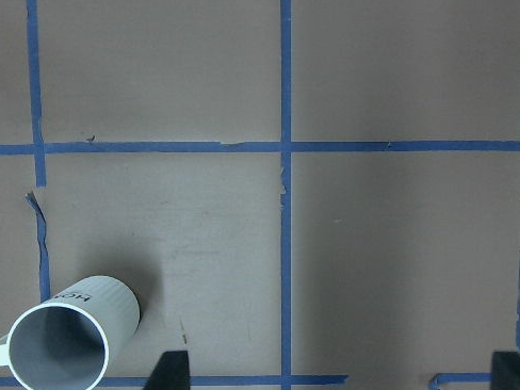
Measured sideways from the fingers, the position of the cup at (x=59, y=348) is 23.4 cm left.
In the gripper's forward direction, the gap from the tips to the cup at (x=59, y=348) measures 27.9 cm.
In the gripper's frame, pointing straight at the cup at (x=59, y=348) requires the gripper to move down.
